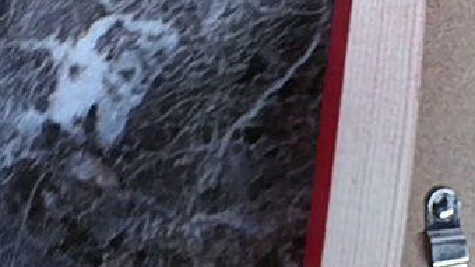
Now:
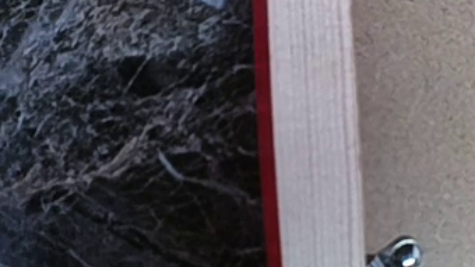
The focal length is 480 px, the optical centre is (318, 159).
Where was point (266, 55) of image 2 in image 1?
moved
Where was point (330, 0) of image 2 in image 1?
moved
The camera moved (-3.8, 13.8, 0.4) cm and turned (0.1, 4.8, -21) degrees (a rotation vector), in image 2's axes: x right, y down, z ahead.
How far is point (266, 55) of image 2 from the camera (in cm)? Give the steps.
Match in image 1: it moved, so can't triangulate
Estimated depth ≈ 8.7 cm
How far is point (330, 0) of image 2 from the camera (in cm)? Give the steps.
Match in image 1: it moved, so can't triangulate
Estimated depth ≈ 8.8 cm
